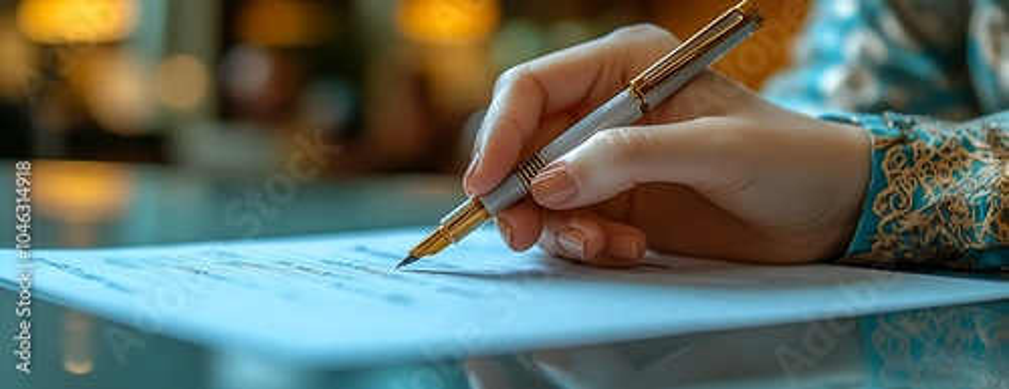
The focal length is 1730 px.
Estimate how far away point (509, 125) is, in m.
0.587
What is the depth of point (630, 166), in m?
0.551
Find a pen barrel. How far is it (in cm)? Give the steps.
Position in the image: (559, 148)
Edge pixels: (485, 206), (632, 97)
Apparent span = √((632 − 485)² + (206 − 97)²) = 183 px
Actual span ≈ 6.0 cm
Depth = focal length × actual span / apparent span = 1730 × 6.0 / 183 = 56.7 cm
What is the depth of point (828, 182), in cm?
58.8
